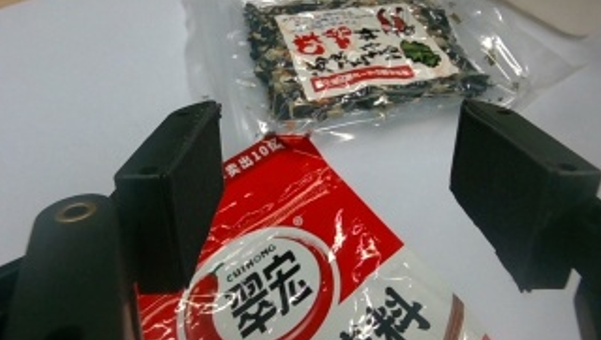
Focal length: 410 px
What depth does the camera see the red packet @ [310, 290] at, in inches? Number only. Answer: 8.3
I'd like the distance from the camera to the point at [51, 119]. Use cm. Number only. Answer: 27.3
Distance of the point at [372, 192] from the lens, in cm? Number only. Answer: 25.4
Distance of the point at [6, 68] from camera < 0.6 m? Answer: yep
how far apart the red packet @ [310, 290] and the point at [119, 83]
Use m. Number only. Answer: 0.202
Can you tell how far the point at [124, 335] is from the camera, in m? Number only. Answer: 0.051
